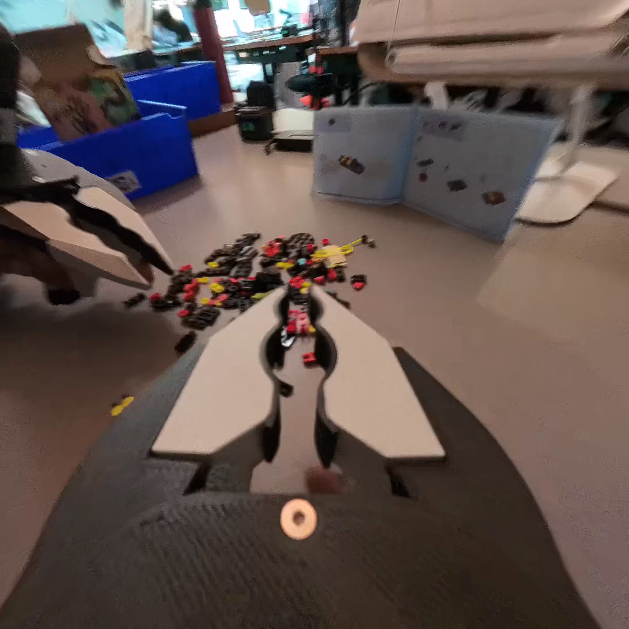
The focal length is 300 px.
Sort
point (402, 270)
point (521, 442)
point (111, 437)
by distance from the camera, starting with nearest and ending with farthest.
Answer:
1. point (111, 437)
2. point (521, 442)
3. point (402, 270)

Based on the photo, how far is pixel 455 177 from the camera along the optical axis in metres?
0.313

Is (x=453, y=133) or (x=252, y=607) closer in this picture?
(x=252, y=607)

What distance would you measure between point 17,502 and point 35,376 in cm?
10.7

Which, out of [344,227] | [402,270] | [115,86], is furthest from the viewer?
[115,86]

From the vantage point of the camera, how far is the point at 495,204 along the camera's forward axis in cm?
29.0

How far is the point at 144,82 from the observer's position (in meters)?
0.650

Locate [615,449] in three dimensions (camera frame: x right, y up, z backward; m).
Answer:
(0.159, -0.071, -0.165)

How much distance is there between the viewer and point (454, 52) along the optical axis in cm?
27.8

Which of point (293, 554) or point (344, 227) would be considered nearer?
point (293, 554)

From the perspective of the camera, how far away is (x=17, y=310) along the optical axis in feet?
1.005

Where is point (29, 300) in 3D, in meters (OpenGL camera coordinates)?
(-0.320, 0.016, -0.316)

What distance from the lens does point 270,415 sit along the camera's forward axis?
0.234ft

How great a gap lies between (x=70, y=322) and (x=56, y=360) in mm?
50

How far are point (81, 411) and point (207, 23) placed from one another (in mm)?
1000

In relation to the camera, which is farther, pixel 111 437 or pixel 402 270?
pixel 402 270

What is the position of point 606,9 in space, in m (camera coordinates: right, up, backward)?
(0.205, 0.215, -0.219)

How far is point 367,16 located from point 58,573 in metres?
0.488

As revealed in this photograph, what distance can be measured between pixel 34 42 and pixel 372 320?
0.663 m

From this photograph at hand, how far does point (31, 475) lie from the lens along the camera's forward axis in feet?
0.600

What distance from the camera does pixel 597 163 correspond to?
40.3 cm

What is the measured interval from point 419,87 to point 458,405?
1.975 metres

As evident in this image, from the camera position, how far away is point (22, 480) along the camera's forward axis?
0.181m
